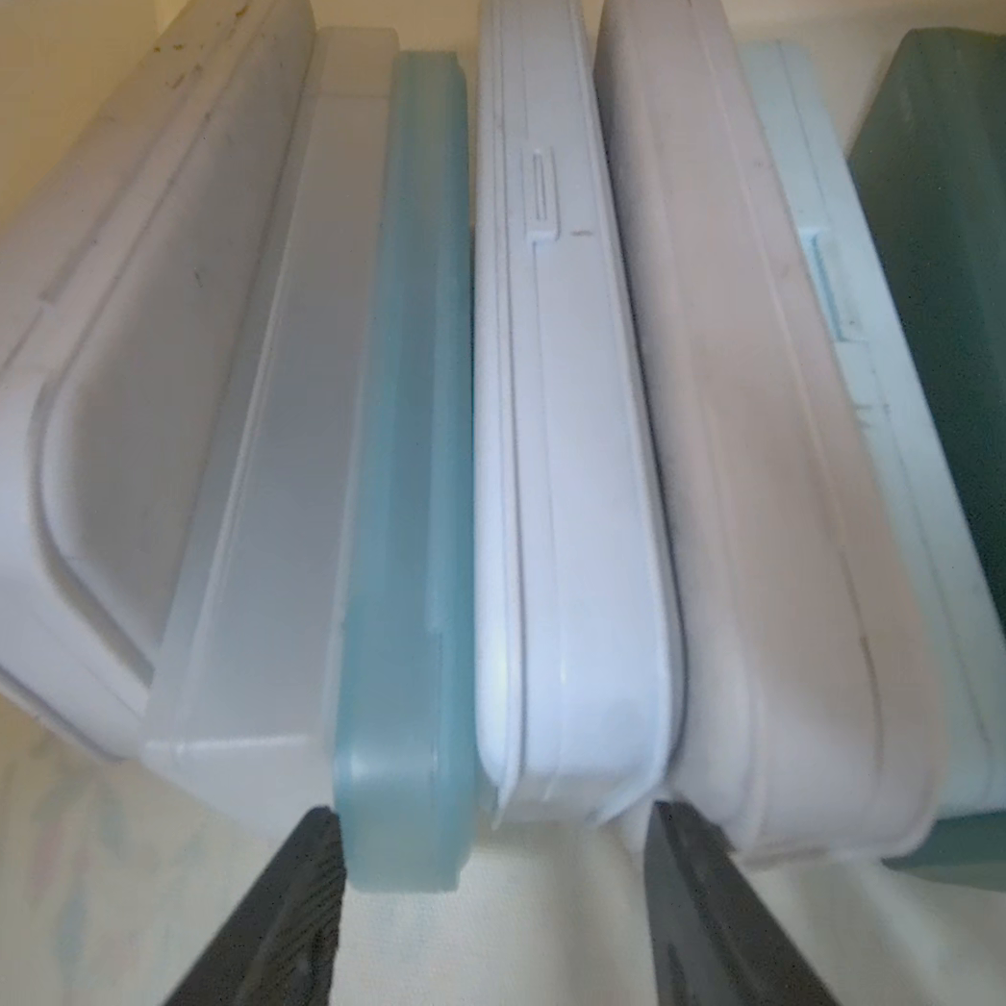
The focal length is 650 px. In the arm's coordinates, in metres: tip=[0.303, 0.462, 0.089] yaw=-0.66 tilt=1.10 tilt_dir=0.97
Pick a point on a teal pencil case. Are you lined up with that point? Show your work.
Teal pencil case: at (410, 453)
Going straight down, the gripper lands at: (533, 879)
Error right in the image ≈ -0.012 m
Error up in the image ≈ 0.049 m
Image right, in the arm's axes = (cos(yaw), sin(yaw)) = (cos(-0.66), sin(-0.66)) = (0.790, -0.613)
Image up, in the arm's axes = (-sin(yaw), cos(yaw)) = (0.613, 0.790)
Move = error right × image right + error up × image up = -0.012 × (0.790, -0.613) + 0.049 × (0.613, 0.790) = (0.021, 0.046) m
New position = tip + move = (0.303, 0.462) + (0.021, 0.046) = (0.324, 0.508) m
Length of the move = √(0.021² + 0.046²) = 0.051 m
Lined up (within 0.02 m)? 0.051 ≥ 0.02, so no
